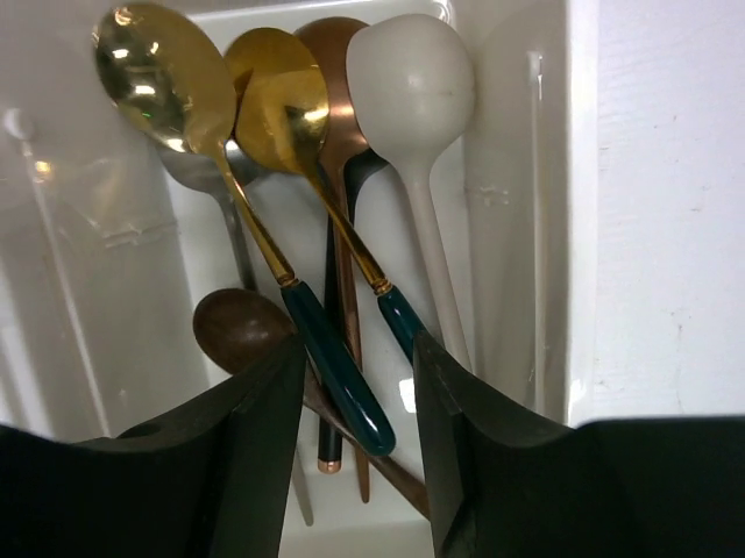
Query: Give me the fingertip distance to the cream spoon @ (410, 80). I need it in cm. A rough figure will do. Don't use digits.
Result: eight centimetres
